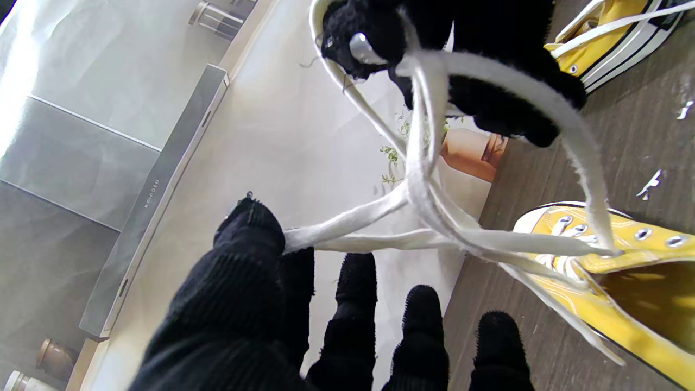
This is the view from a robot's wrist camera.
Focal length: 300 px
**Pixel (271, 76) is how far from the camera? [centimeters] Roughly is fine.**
52 centimetres

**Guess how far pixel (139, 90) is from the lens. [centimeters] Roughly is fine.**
50 centimetres

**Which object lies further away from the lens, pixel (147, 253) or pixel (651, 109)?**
pixel (147, 253)

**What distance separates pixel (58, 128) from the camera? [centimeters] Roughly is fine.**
49 centimetres

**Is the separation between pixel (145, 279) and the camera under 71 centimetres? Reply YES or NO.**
YES

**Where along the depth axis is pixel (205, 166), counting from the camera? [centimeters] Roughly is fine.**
49 centimetres

